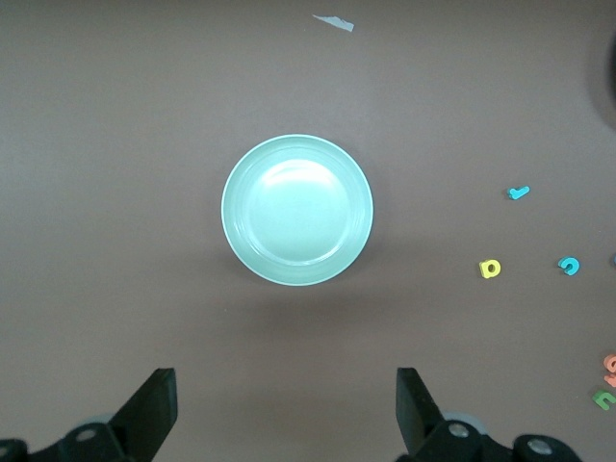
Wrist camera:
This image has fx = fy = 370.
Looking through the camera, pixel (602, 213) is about 51 centimeters away.
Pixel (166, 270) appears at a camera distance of 52 centimeters.
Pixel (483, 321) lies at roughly 53 centimeters from the camera.
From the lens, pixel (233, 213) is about 49 centimeters away.
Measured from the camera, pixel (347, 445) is 55 centimeters away.
